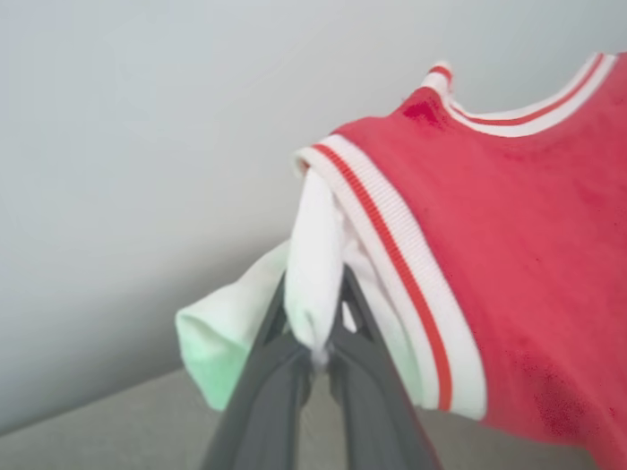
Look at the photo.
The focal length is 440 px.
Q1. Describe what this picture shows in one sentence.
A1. A dark two-fingered gripper is at a piece of white and pale green cloth beside a red garment with white and red striped trim, in front of a plain pale grey surface.

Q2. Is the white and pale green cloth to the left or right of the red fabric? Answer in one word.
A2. Left

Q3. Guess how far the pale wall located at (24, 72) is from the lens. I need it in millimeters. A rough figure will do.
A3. Roughly 215 millimetres.

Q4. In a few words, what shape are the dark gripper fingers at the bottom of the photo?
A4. Long and narrow

